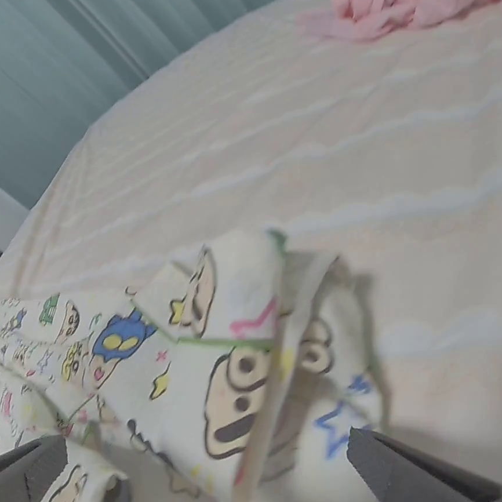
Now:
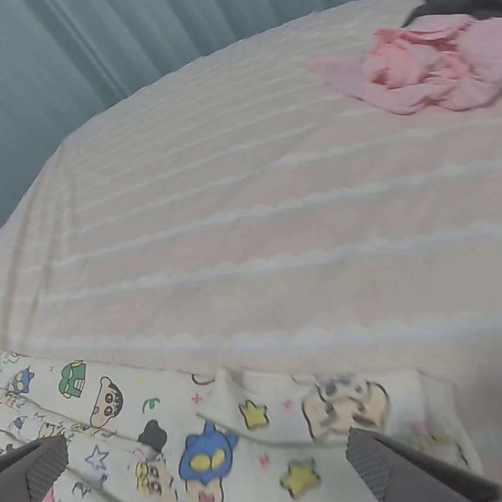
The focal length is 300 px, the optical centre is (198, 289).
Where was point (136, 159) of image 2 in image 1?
[140, 128]
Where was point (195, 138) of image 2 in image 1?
[188, 100]
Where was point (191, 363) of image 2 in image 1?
[134, 279]
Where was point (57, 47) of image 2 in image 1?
[80, 37]
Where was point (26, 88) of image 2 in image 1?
[55, 79]
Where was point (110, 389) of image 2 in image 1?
[72, 311]
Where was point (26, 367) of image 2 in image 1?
[22, 308]
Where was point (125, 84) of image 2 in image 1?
[147, 67]
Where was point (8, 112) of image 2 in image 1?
[40, 102]
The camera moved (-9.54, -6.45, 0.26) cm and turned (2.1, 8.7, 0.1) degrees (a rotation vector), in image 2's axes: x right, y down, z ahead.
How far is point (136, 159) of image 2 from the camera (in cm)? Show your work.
In image 1: (140, 128)
Lens distortion: too large to triangulate
Estimated depth ~ 61.6 cm
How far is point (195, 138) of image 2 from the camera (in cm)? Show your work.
In image 1: (188, 100)
Lens distortion: too large to triangulate
Estimated depth ~ 52.6 cm
